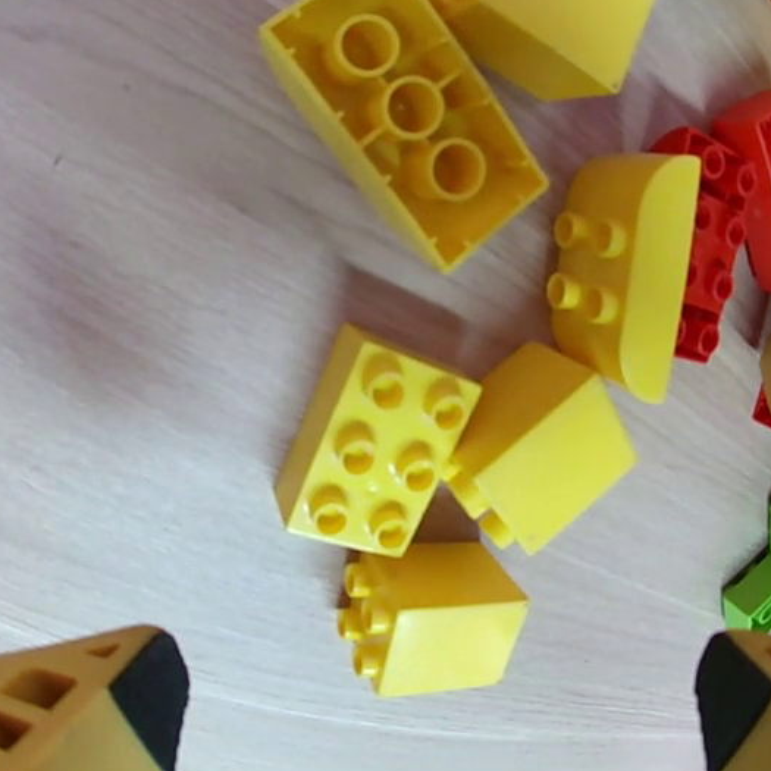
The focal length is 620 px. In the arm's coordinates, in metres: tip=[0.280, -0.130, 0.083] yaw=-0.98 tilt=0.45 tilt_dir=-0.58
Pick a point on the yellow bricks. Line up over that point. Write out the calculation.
Yellow bricks: pixel (381, 454)
Going straight down, the gripper lands at: (351, 518)
Gap right in the image ~ 0.008 m
Gap up in the image ~ 0.014 m
Image right, in the arm's axes = (cos(yaw), sin(yaw)) = (cos(-0.98), sin(-0.98)) = (0.557, -0.830)
Image up, in the arm's axes = (-sin(yaw), cos(yaw)) = (0.830, 0.557)
Move = gap right * image right + gap up * image up = 0.008 * (0.557, -0.830) + 0.014 * (0.830, 0.557) = (0.016, 0.001) m
Target = tip + move = (0.280, -0.130) + (0.016, 0.001) = (0.296, -0.129) m
Distance to move = sqrt(0.016**2 + 0.001**2) = 0.016 m
Lined up already (within 0.02 m)? 0.016 < 0.02, so yes
